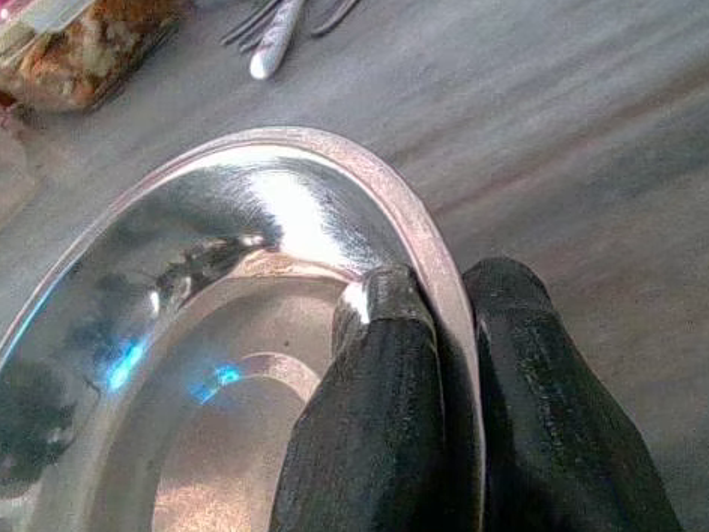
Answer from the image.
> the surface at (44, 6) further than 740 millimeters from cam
Nope.
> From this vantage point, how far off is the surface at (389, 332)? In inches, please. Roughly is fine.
Approximately 3 inches.
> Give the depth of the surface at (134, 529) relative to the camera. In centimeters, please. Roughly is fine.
Approximately 16 centimeters.
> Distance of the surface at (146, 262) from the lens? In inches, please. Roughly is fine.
Approximately 7 inches.
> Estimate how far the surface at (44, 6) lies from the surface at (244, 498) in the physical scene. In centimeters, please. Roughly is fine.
Approximately 34 centimeters.
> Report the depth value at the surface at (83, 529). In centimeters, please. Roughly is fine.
Approximately 16 centimeters.
